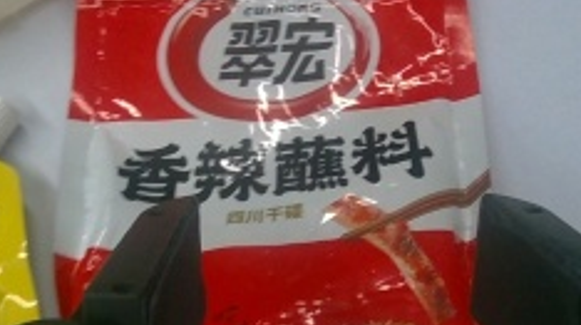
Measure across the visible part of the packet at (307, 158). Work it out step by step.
Physical size ≈ 15.8 cm
Endpoints: (60, 183), (485, 141)
Size in the image = sqrt((485 - 60)^2 + (183 - 141)^2) = 427 px
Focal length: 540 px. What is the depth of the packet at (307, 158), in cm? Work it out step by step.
Distance = focal length * physical size / size in the image = 540 * 15.8 / 427 = 20.0 cm
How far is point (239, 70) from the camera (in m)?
0.214
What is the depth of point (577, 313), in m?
0.070
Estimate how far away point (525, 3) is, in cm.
22.4
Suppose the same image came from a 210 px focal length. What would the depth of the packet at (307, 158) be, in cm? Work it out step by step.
Distance = focal length * physical size / size in the image = 210 * 15.8 / 427 = 7.8 cm
